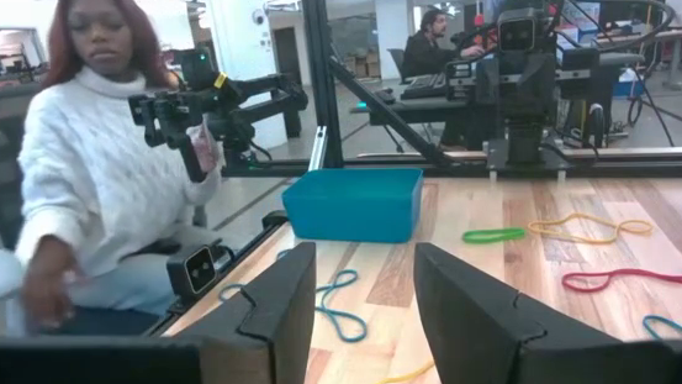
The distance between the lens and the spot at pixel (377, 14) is 3734 millimetres.
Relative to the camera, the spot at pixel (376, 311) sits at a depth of 404 millimetres.
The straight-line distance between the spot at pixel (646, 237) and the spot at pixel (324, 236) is 389 millimetres.
